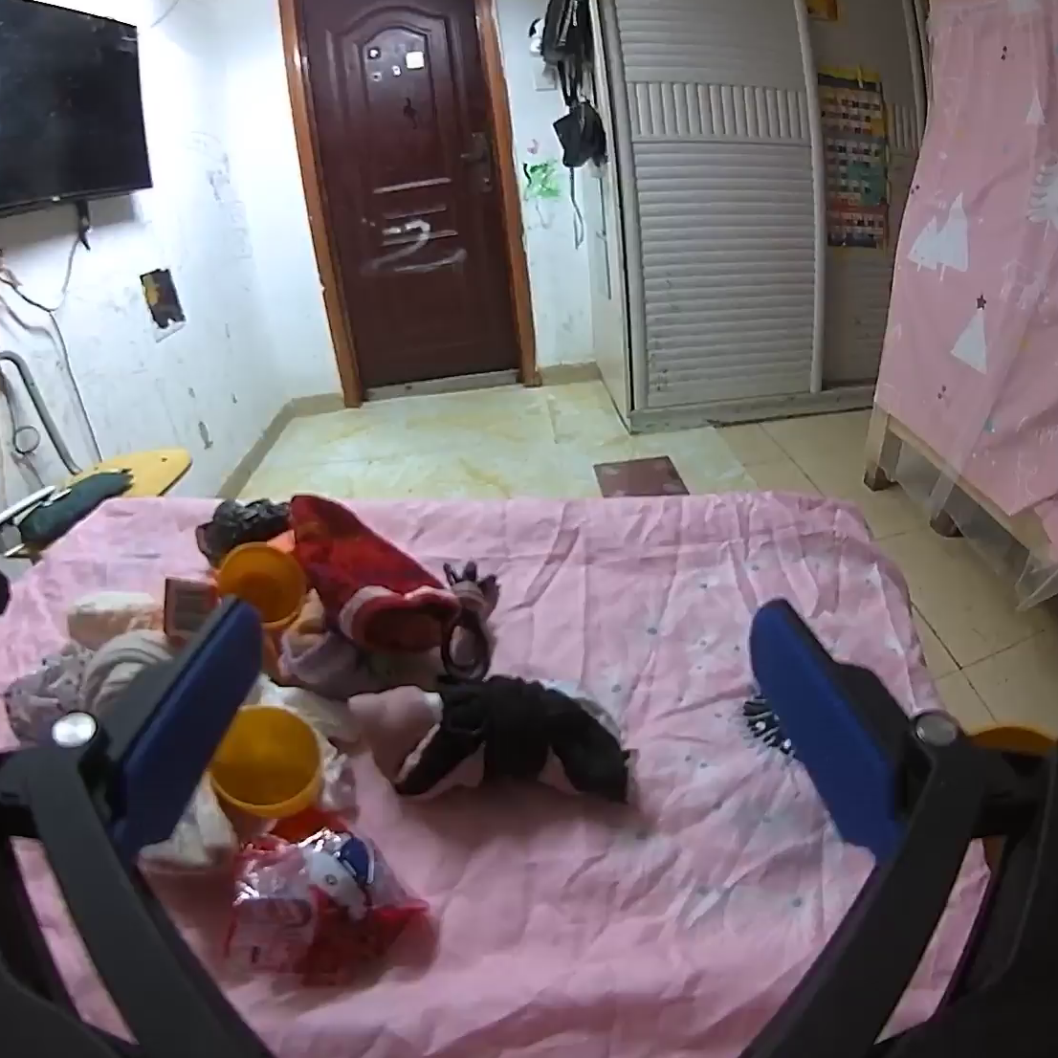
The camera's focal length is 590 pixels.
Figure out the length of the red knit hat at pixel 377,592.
Approximately 7.9cm.

